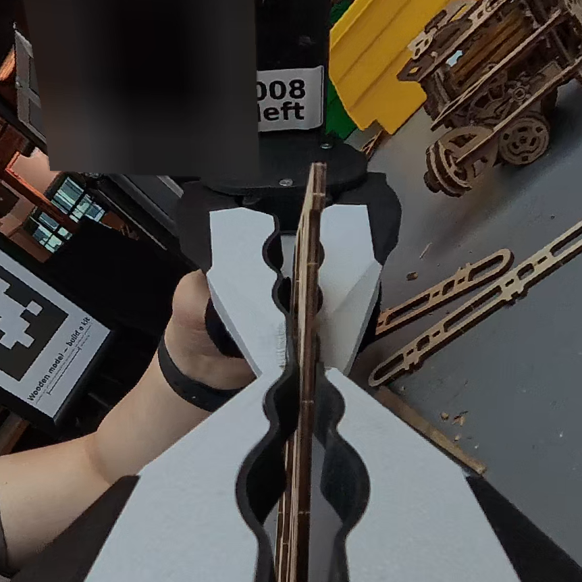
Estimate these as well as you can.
pixel <33, 329> distance from viewpoint ... 0.900 metres
distance pixel <174, 493> to the wooden model vehicle @ <522, 75> ... 0.306 metres
pixel <353, 244> range from camera ... 0.207 metres
straight-line distance pixel <202, 239> to pixel <215, 539> ... 0.150 metres
